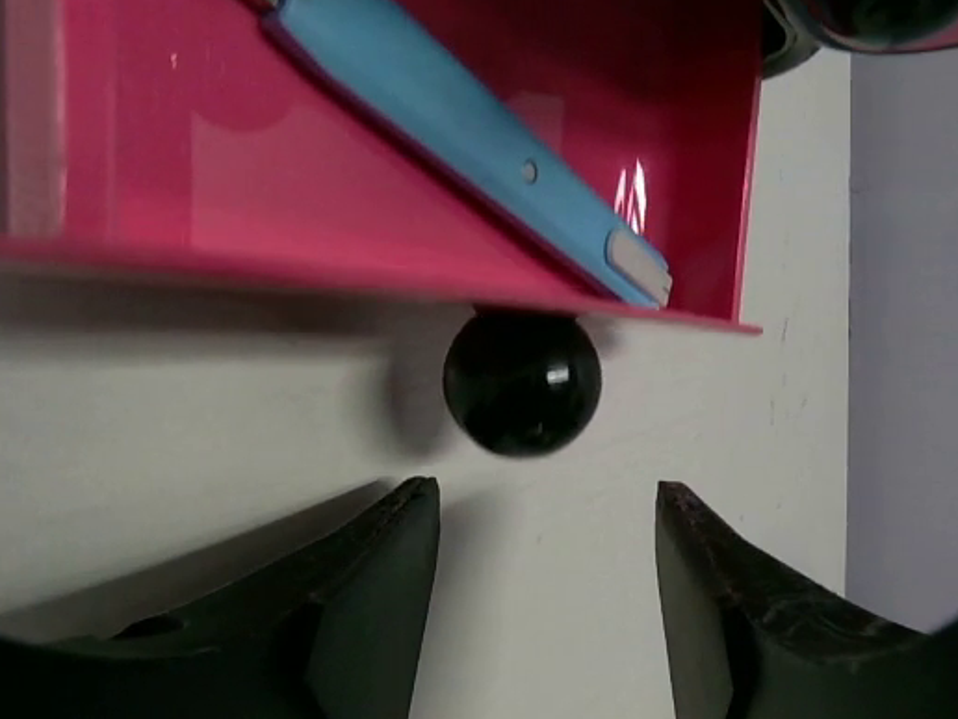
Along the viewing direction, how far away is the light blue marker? 13.6 centimetres
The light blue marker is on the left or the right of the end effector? left
